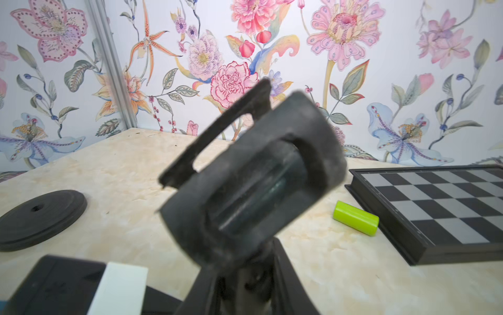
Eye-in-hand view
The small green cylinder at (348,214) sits 28.0 cm from the camera.
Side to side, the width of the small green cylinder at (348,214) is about 2.9 cm.
